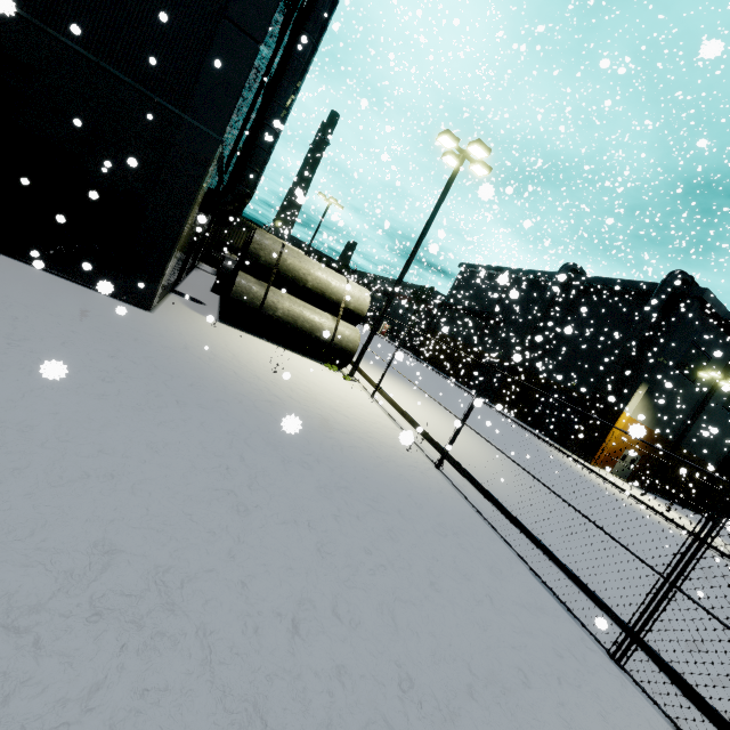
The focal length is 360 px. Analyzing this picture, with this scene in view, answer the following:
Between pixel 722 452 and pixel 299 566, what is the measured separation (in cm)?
5073

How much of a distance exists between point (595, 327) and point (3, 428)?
130 feet

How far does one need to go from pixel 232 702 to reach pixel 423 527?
4218 millimetres

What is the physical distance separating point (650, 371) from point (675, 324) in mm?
3992

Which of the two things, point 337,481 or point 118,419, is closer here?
point 118,419

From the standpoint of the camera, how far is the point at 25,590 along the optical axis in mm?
2545

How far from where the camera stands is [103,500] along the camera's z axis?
357 cm

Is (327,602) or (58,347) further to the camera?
(58,347)

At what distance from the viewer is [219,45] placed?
905 cm

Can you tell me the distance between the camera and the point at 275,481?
5.33 m

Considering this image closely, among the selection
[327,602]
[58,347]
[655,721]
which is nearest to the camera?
[327,602]

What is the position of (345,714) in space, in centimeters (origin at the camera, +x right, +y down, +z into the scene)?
(-15, 268, 280)

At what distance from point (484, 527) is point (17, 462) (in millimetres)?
7447

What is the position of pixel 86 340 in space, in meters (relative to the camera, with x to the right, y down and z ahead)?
(-5.11, -0.45, 6.69)

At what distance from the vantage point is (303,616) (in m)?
3.44

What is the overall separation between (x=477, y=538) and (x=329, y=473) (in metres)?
3.09

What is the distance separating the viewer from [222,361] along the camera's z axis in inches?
371

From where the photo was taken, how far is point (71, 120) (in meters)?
8.70

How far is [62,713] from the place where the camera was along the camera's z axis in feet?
6.81

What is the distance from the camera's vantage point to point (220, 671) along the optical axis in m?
2.66

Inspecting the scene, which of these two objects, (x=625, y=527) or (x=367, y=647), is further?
(x=625, y=527)

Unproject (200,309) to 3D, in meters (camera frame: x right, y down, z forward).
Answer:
(-6.25, -2.10, 13.84)

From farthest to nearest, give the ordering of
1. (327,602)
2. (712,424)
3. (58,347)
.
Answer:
1. (712,424)
2. (58,347)
3. (327,602)
